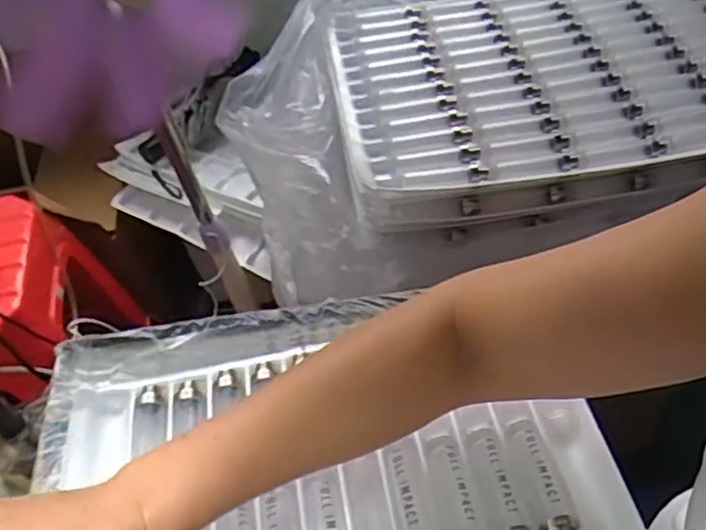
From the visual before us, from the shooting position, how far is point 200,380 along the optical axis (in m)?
0.487

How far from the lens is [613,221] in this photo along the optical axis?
1.992 ft

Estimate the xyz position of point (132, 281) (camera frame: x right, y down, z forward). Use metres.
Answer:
(-0.398, 0.032, 1.255)

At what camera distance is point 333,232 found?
62.8 cm

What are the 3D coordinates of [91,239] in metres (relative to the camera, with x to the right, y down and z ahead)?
(-0.439, -0.040, 1.179)

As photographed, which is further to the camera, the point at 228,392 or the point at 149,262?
the point at 149,262

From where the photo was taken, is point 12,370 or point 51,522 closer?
point 51,522

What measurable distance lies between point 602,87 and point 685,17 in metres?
0.163

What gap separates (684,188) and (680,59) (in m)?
0.153

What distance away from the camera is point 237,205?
115.1cm

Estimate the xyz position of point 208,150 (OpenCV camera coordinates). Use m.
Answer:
(-0.260, -0.205, 1.260)

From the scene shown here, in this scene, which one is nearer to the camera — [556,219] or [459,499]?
[459,499]

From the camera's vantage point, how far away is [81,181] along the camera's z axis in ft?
4.043

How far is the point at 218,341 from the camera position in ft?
1.774

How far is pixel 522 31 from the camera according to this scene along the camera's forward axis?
2.458ft

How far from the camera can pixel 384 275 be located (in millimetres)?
627

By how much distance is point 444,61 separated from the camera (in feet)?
2.398

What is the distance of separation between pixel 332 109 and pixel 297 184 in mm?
106

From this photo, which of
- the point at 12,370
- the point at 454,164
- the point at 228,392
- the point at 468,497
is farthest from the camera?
the point at 12,370

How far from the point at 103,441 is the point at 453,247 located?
33.9 centimetres

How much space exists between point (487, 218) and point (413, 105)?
14.3 centimetres

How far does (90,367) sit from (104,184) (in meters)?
0.763

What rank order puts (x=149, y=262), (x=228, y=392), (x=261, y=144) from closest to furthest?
(x=228, y=392) < (x=261, y=144) < (x=149, y=262)
